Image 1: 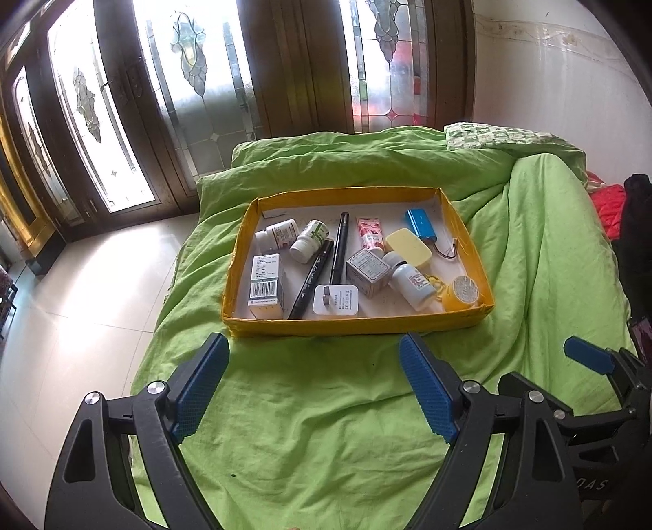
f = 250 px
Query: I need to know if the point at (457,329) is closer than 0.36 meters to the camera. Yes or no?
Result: Yes
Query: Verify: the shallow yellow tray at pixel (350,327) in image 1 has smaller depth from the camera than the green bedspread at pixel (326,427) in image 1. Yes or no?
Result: No
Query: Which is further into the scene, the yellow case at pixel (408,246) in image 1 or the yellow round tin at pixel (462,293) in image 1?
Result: The yellow case
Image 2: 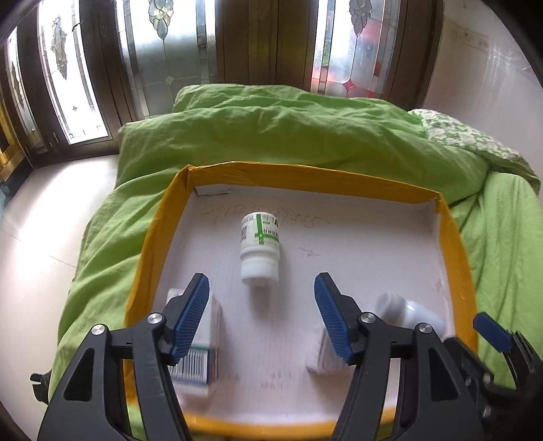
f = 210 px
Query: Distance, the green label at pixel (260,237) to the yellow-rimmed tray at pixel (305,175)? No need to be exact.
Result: Approximately 0.09 meters
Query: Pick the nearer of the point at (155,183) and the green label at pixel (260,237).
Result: The green label at pixel (260,237)
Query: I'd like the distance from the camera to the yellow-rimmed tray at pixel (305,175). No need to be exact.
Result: Approximately 0.21 meters
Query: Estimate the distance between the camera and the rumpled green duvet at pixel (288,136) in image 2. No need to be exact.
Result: Approximately 0.25 meters
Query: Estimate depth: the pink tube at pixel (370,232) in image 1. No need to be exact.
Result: Approximately 0.34 meters
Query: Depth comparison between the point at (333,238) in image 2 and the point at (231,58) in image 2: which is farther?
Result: The point at (231,58) in image 2
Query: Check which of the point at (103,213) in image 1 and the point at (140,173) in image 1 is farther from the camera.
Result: The point at (103,213) in image 1
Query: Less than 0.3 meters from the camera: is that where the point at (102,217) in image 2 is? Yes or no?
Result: Yes
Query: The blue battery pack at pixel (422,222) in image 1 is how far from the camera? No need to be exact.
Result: Approximately 0.35 meters
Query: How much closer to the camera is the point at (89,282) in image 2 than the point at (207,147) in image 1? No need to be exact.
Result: 0.94 meters
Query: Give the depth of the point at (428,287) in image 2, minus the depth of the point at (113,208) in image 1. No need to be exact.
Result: -1.17 meters
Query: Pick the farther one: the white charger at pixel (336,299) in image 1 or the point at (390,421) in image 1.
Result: The white charger at pixel (336,299) in image 1
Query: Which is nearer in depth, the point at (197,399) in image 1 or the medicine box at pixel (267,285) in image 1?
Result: The point at (197,399) in image 1
